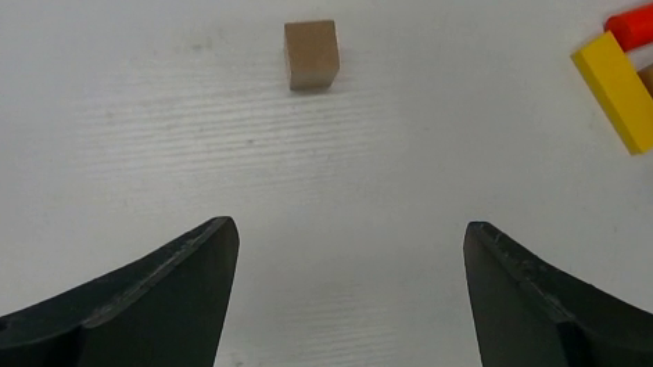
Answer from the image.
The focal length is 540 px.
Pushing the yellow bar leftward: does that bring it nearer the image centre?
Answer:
yes
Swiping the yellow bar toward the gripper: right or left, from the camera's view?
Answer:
left
